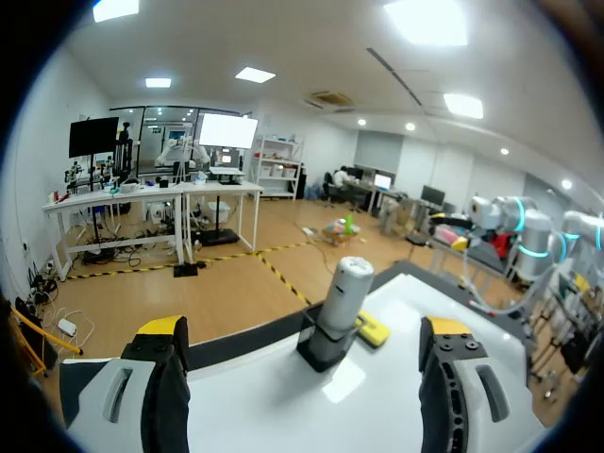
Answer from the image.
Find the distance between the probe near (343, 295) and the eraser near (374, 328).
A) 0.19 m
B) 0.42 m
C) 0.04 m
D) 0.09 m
A
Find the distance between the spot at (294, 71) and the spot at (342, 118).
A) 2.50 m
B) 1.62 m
A
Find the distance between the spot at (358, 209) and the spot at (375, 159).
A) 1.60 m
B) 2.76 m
A
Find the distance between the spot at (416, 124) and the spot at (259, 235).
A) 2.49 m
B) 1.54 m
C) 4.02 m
C
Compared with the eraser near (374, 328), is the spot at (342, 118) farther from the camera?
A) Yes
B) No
A
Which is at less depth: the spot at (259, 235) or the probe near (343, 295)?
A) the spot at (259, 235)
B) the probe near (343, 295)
B
